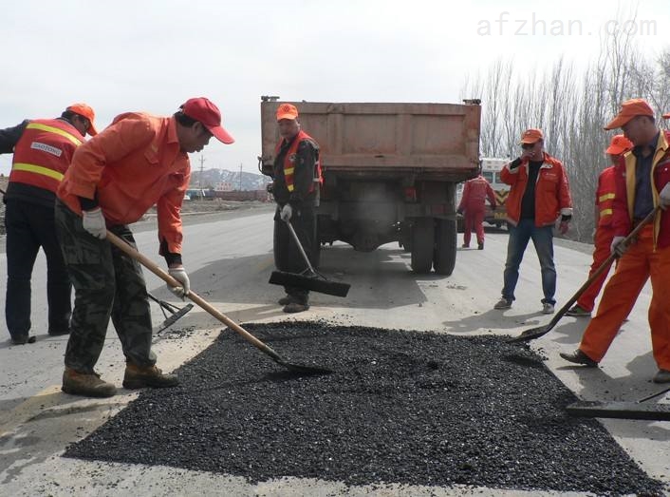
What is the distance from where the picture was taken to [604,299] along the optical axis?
4.41 metres

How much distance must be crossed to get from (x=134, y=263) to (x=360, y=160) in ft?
15.1

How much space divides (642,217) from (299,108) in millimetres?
4865

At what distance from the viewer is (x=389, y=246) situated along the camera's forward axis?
14039 millimetres

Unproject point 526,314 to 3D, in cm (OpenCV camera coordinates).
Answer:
(205, 70, 640)

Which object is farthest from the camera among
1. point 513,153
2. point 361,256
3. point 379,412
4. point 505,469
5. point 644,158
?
point 513,153

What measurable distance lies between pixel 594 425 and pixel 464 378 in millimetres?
863

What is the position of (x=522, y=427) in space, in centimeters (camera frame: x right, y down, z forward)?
(99, 94, 314)

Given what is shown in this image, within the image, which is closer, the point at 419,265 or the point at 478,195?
the point at 419,265

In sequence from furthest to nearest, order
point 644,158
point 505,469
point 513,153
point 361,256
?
point 513,153
point 361,256
point 644,158
point 505,469

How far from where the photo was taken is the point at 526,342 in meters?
4.99

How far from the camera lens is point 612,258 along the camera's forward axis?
4.40 metres

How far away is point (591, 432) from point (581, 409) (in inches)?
8.4

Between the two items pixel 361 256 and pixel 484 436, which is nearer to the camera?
pixel 484 436

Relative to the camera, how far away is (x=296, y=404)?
3367 mm

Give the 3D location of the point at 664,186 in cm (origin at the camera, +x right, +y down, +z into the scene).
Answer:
(223, -42, 404)

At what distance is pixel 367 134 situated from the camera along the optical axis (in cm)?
802

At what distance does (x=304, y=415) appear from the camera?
3.20m

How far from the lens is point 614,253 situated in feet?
14.3

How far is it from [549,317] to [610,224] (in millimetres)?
1122

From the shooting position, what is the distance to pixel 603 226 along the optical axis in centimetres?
613

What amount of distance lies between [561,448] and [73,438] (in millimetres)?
2410

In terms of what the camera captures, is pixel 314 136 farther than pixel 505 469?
Yes
